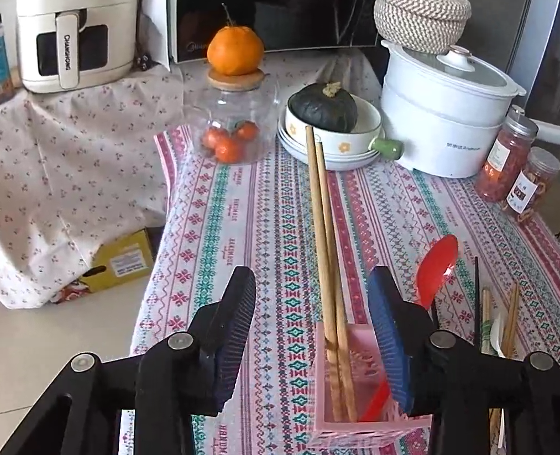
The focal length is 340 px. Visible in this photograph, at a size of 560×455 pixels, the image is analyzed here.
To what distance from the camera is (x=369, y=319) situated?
33.9 centimetres

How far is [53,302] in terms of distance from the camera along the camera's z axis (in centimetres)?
63.4

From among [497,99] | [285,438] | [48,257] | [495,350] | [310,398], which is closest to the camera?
[285,438]

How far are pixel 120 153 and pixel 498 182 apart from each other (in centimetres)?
67.6

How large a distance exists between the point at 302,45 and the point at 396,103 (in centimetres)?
24.8

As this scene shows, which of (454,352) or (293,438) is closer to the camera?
(454,352)

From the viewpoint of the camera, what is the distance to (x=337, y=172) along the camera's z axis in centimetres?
51.6

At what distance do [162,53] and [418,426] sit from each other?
63.3 centimetres

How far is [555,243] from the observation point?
16.73 inches

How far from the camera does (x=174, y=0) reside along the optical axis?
1.375ft

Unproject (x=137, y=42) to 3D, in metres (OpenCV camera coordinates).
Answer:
(-0.280, -0.338, 0.532)

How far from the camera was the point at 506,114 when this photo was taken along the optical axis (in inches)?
16.51

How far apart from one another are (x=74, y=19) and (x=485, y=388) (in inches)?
22.15

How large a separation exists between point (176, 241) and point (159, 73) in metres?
0.340

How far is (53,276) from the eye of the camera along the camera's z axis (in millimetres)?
534

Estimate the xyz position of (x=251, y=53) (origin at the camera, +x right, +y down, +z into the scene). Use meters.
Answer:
(-0.044, -0.239, 0.426)

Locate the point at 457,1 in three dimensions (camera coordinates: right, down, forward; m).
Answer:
(0.287, -0.366, 0.409)

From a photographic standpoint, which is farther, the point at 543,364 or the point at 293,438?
the point at 293,438

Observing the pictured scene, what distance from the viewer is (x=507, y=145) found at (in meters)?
0.426

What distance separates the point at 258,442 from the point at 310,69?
27.10 inches

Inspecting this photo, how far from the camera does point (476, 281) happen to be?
14.72 inches

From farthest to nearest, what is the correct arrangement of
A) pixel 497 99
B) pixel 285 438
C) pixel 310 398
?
1. pixel 497 99
2. pixel 310 398
3. pixel 285 438

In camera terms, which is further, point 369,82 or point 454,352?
point 369,82
